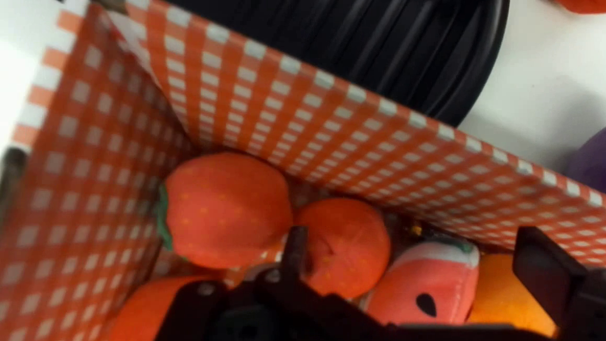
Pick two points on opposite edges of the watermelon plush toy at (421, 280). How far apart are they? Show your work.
Physical size: about 4.5 cm
Edges: (379, 280), (477, 280)
Size in pixels = 477 - 379 = 98 px
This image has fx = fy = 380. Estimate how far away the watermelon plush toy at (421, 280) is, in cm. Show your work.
Depth = focal length * physical size / size in pixels = 380 * 4.5 / 98 = 17.4 cm
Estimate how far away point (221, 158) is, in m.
0.173
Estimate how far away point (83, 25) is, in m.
0.111
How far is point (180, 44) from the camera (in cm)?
11.8
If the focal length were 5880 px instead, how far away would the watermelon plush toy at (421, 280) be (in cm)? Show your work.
Depth = focal length * physical size / size in pixels = 5880 * 4.5 / 98 = 270.0 cm
